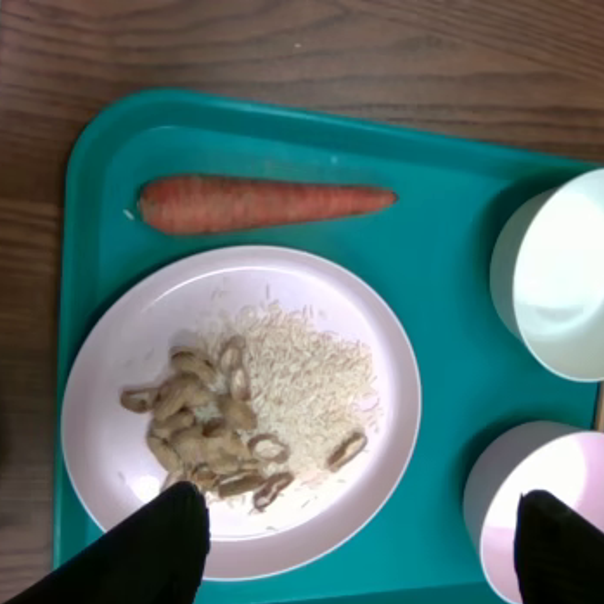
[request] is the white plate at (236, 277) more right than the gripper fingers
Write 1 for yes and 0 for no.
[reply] 0
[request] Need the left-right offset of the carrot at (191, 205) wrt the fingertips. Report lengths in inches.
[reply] Left by 3.1 inches.
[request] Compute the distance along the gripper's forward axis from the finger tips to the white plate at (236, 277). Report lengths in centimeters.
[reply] 19.7 centimeters.
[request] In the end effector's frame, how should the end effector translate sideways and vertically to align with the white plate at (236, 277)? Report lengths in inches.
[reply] Left by 2.6 inches and down by 1.5 inches.
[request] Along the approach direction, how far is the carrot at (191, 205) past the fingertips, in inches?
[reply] 7.2 inches.
